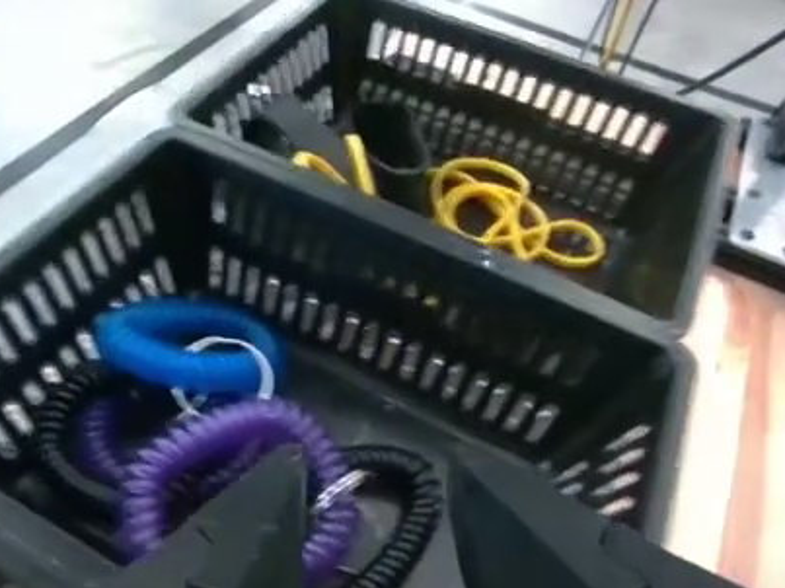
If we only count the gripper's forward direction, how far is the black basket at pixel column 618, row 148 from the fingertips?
roughly 160 mm
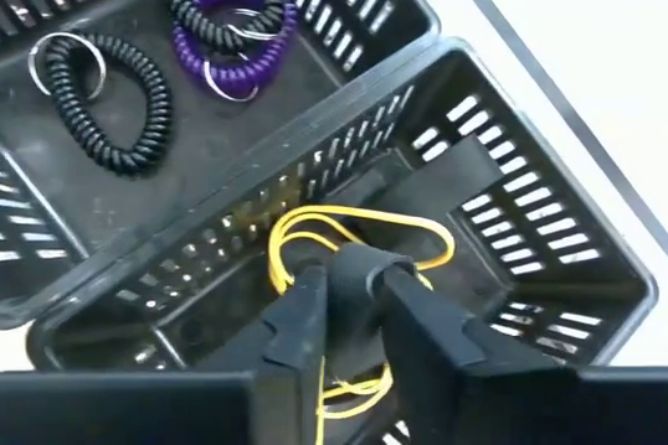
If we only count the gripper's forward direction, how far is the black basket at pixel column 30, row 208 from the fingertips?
roughly 37 mm
